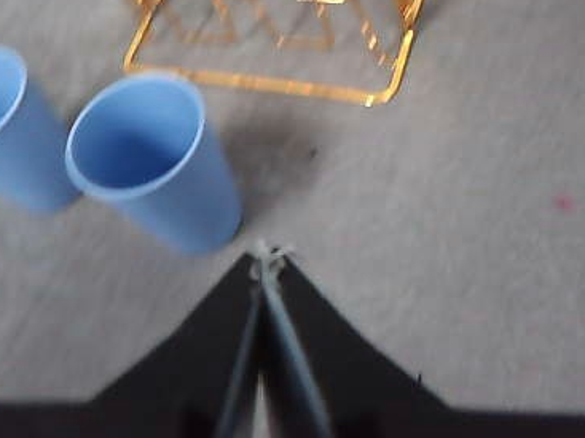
Not the length, the width: how wide is the pale blue ribbed plastic cup at (142,147)?
Answer:
It measures about 3.1 in.
Along whichever side is longest, how long is the pale blue ribbed plastic cup at (142,147)?
Answer:
4.4 in end to end.
How far off is the pale blue ribbed plastic cup at (142,147) from whoever took this picture?
Answer:
The camera is 18.1 in from the pale blue ribbed plastic cup at (142,147).
